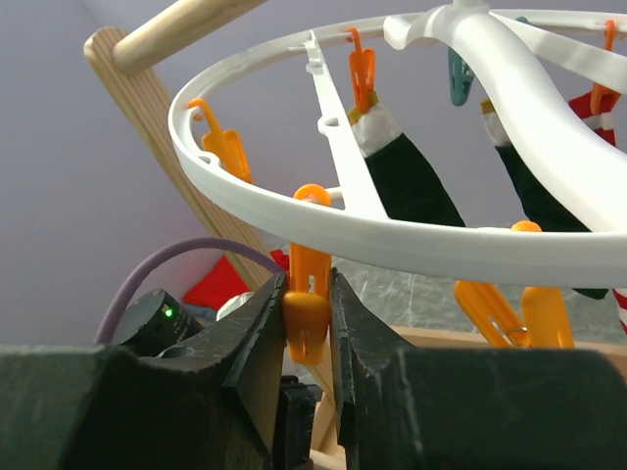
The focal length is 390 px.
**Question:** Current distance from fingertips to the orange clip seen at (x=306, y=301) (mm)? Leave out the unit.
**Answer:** 14

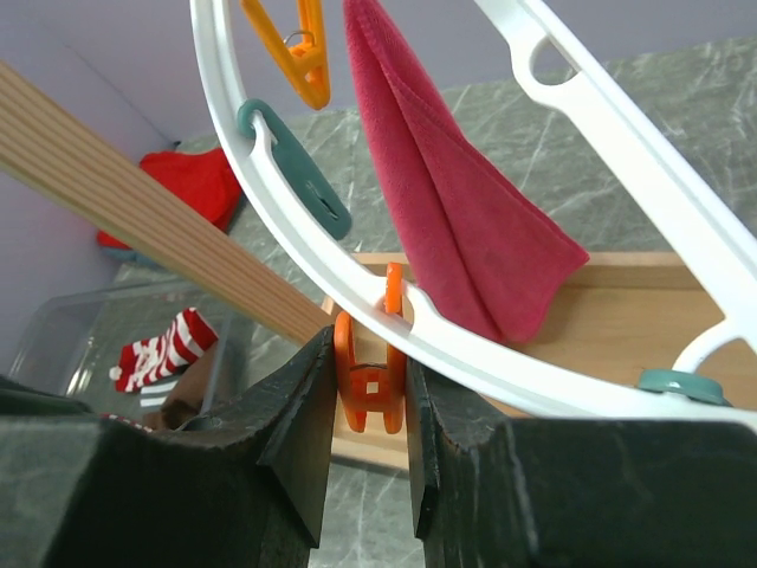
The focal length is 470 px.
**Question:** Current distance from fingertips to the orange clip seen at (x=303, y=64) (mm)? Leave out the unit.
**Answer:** 130

